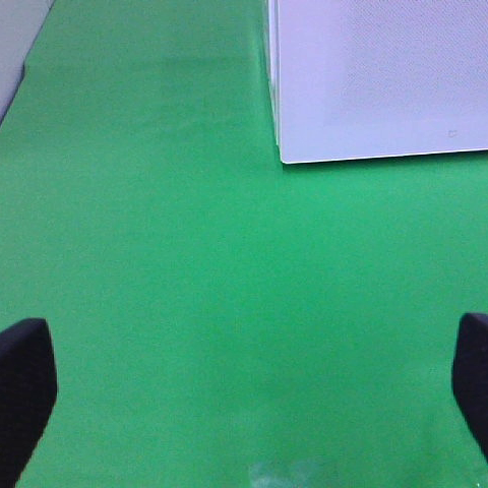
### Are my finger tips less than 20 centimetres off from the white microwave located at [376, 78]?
no

